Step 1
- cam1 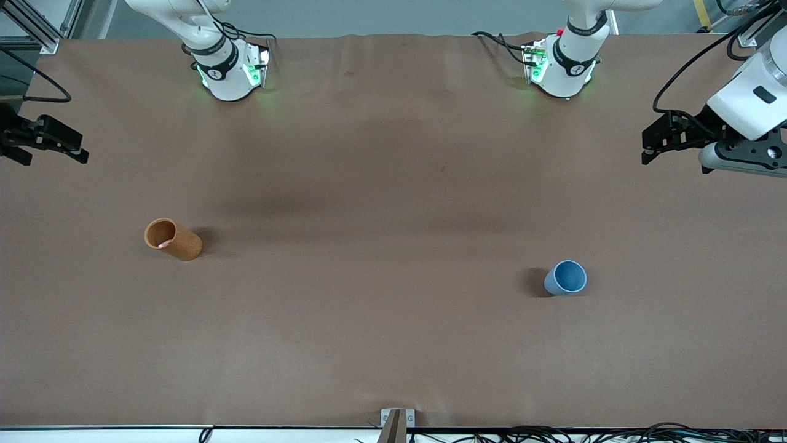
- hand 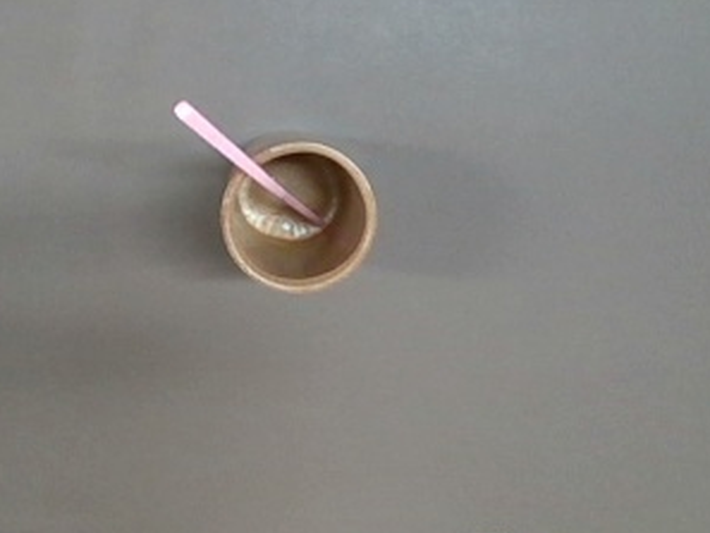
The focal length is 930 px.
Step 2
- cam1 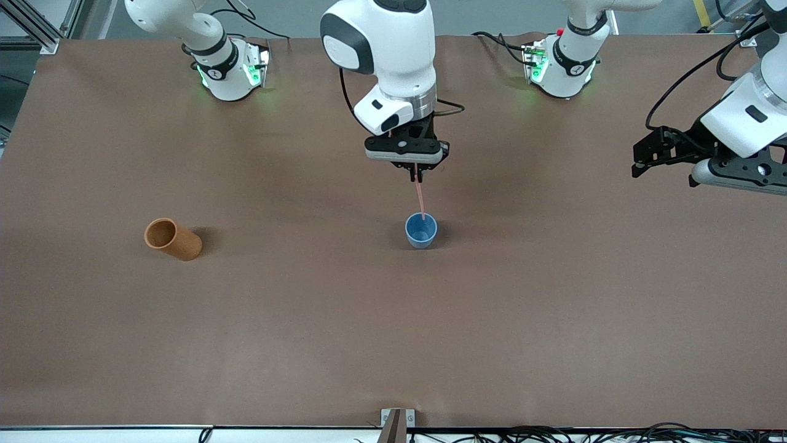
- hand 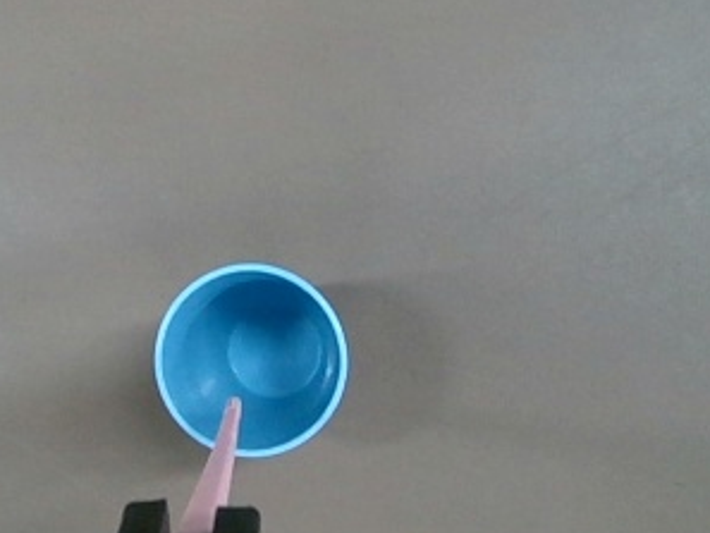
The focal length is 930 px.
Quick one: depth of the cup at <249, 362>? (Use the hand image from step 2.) 47 centimetres
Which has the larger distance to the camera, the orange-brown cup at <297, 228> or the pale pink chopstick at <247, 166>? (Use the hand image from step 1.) the orange-brown cup
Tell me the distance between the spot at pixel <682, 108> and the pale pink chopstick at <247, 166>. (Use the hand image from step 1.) 31 centimetres
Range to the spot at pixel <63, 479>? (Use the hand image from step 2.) 48 centimetres
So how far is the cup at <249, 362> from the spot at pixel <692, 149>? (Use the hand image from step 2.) 25 centimetres
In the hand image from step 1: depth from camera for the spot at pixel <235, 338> 63 centimetres
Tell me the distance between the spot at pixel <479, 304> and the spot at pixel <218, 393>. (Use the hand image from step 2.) 14 centimetres
